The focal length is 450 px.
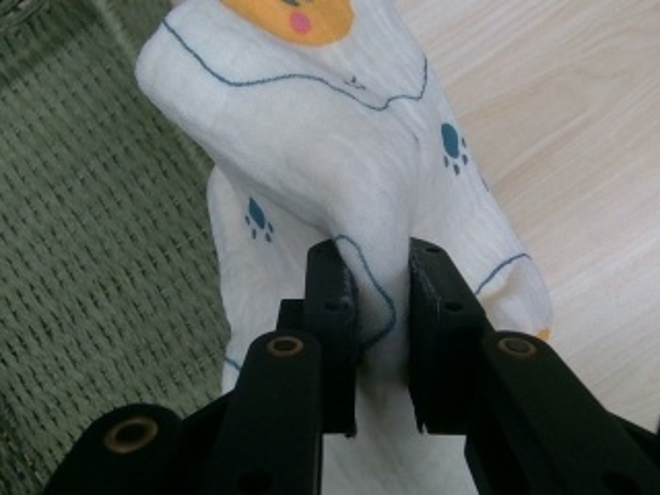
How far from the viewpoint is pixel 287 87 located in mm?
104

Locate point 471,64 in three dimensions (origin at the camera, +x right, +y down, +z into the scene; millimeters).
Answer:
(87, -113, 275)

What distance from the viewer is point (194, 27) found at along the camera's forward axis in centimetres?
10.0

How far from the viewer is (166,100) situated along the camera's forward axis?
0.344ft

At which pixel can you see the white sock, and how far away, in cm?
(341,174), 9.5 cm

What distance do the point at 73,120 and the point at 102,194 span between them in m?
0.054

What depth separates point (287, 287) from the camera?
0.131 m

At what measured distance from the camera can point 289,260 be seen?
128 mm

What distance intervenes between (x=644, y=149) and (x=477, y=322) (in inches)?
10.27

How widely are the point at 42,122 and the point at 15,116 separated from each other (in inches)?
0.82

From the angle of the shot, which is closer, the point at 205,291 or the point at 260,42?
the point at 260,42

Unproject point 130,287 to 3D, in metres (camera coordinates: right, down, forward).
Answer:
(-0.135, 0.027, 0.304)

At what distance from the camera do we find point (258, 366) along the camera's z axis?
0.066m

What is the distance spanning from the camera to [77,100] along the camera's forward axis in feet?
0.992

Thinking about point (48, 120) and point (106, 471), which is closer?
point (106, 471)

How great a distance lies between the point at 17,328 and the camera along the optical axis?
0.318 meters

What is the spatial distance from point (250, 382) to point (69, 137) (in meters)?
0.308
